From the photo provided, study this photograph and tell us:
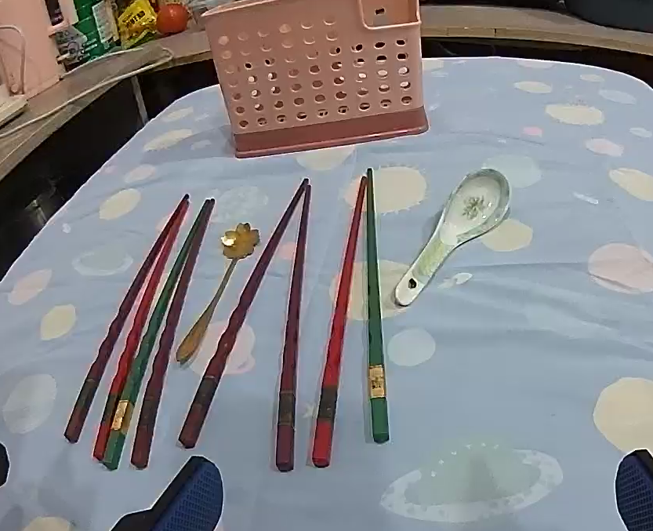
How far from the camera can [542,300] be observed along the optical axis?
24.6 cm

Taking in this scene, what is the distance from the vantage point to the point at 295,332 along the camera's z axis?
261 millimetres

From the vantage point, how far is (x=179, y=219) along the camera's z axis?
1.263ft

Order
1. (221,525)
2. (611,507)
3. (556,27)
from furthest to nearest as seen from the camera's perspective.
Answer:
1. (556,27)
2. (221,525)
3. (611,507)

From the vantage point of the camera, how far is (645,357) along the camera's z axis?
0.664 feet

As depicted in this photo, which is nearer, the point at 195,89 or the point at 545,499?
the point at 545,499

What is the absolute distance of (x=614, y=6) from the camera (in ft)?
2.100

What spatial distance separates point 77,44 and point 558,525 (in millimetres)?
1080

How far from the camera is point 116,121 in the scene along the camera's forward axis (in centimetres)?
80.0

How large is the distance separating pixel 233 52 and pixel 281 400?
31.0 cm

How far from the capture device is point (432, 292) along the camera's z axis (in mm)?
267

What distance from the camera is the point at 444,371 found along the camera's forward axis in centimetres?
22.4

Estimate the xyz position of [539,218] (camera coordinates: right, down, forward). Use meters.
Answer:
(0.140, -0.034, 0.301)

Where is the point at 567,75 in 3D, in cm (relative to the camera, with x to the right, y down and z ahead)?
(29.7, -25.6, 53.9)

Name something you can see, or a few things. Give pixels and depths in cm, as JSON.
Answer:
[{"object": "gold flower-bowled spoon", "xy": [219, 285], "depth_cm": 31.0}, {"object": "table", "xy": [576, 348], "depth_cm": 21.6}, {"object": "tomato", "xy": [170, 19], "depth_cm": 95.5}, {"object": "perforated pink plastic utensil holder", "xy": [317, 70], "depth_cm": 40.1}, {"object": "white ceramic spoon", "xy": [455, 234], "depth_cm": 30.2}, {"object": "counter", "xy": [584, 27], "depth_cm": 66.9}]

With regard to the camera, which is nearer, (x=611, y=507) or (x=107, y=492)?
(x=611, y=507)

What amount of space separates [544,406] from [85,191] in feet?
1.605

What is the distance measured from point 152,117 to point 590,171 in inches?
31.03
